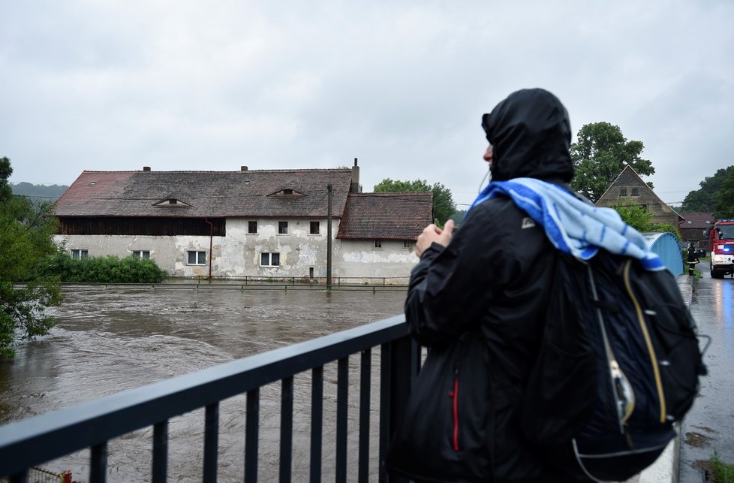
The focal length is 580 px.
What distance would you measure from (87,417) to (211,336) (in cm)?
1552

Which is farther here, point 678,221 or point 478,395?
point 678,221

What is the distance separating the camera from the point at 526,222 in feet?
5.14

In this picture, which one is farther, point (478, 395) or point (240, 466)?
point (240, 466)

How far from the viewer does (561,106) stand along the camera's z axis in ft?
5.69

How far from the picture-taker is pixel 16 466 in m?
0.95

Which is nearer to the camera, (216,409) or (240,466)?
(216,409)

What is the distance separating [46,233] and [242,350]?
6.94 meters

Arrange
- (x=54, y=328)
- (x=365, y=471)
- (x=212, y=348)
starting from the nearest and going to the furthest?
1. (x=365, y=471)
2. (x=212, y=348)
3. (x=54, y=328)

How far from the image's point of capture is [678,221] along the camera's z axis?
205 feet

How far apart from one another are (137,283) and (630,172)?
4975cm

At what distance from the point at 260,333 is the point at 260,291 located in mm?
16680

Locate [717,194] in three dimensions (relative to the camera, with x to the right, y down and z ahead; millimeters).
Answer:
(42601, -5650, 70062)

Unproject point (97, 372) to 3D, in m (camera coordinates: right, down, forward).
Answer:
(-5.49, 2.67, 11.78)

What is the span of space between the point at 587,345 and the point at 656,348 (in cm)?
18

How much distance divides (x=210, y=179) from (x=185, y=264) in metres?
8.05

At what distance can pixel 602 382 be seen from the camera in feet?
4.74

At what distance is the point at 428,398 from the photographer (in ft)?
5.24

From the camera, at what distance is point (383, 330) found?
2184 millimetres

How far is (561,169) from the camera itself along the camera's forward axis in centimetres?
172

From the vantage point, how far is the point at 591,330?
146 cm

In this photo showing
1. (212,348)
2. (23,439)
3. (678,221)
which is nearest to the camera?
(23,439)

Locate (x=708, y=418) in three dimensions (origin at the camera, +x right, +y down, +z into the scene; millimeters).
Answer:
(3275, 1697, 5527)
